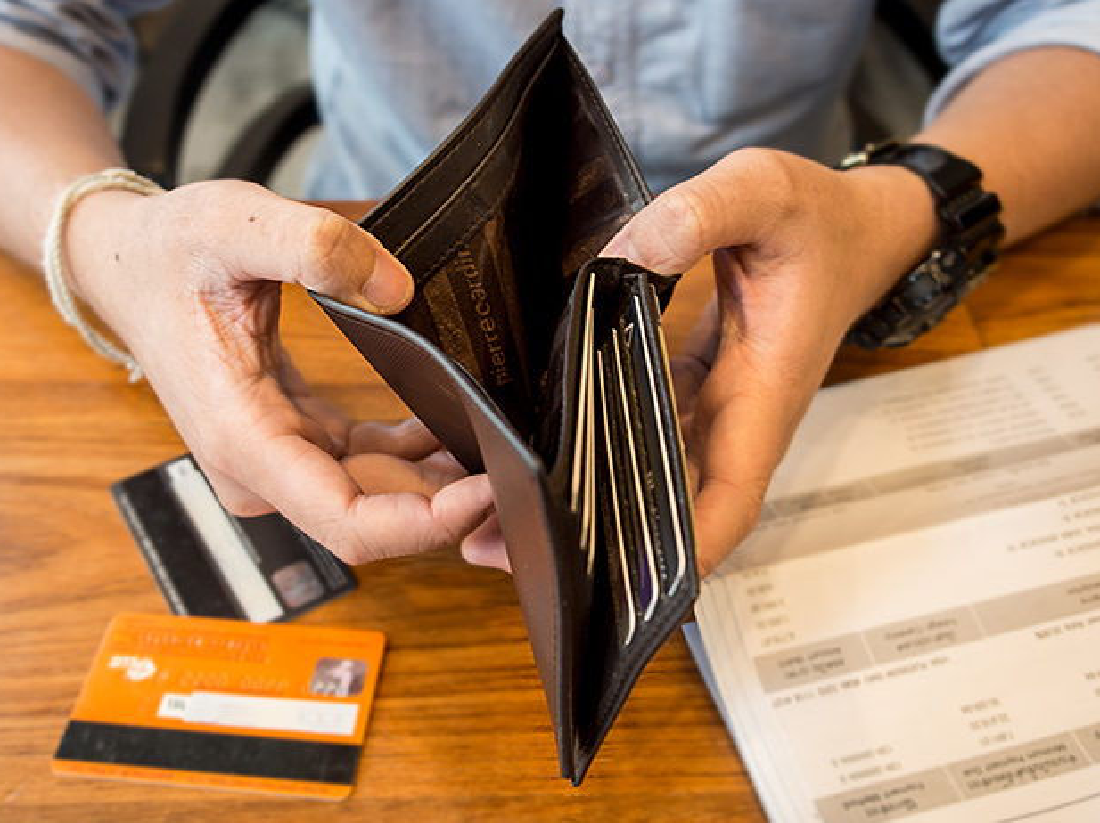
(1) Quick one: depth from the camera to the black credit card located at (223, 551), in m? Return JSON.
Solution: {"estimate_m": 0.293}
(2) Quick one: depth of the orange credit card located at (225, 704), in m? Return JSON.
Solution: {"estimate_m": 0.263}
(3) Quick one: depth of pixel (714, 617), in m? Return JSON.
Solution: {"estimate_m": 0.269}
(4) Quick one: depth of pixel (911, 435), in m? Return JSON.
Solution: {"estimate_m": 0.316}
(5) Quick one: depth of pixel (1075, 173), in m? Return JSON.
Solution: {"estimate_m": 0.361}
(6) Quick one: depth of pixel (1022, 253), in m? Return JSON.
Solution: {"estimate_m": 0.374}
